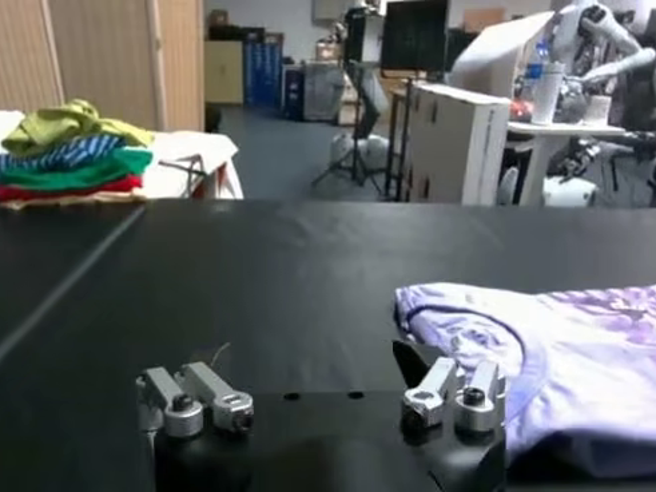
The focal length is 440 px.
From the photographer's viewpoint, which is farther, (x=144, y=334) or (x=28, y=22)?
(x=28, y=22)

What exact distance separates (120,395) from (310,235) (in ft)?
1.11

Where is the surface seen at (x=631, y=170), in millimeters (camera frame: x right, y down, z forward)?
(2607, -650, 3949)

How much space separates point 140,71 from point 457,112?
1414mm

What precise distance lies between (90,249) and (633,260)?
68.9 cm

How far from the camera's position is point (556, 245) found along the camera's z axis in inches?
24.02

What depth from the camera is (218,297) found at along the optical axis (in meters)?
0.45

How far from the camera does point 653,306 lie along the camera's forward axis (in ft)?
1.31

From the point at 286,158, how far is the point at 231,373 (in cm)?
397.1

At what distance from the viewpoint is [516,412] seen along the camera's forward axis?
0.921 feet

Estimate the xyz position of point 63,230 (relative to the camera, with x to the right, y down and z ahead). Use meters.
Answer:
(-0.368, -0.021, 0.582)

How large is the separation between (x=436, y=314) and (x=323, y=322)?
0.339 feet

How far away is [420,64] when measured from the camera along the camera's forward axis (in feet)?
7.07

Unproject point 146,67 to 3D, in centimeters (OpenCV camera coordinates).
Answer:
(-83.0, -81.3, 194.0)

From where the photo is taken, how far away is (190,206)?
686 millimetres

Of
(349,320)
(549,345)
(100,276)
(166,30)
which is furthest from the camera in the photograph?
(166,30)

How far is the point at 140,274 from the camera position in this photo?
1.592 ft

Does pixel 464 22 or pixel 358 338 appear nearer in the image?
pixel 358 338

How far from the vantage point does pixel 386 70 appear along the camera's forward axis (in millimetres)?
2267

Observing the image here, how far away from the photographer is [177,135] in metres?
1.18

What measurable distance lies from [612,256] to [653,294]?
0.18m

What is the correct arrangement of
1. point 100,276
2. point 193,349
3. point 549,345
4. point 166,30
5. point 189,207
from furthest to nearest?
point 166,30
point 189,207
point 100,276
point 193,349
point 549,345
